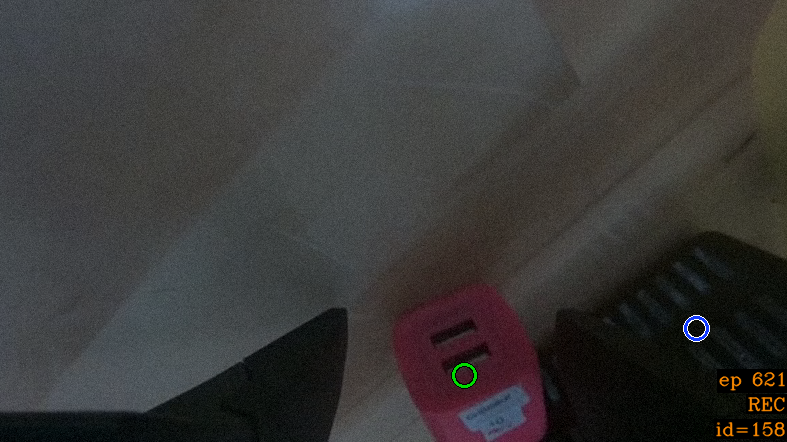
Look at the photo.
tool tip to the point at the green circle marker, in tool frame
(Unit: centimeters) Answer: 0.3 cm right, then 1.3 cm down, then 0.3 cm back
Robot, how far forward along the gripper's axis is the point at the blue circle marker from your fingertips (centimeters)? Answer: 1.1 cm
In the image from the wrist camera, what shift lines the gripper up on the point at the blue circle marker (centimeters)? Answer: 6.9 cm right, then 0.8 cm down
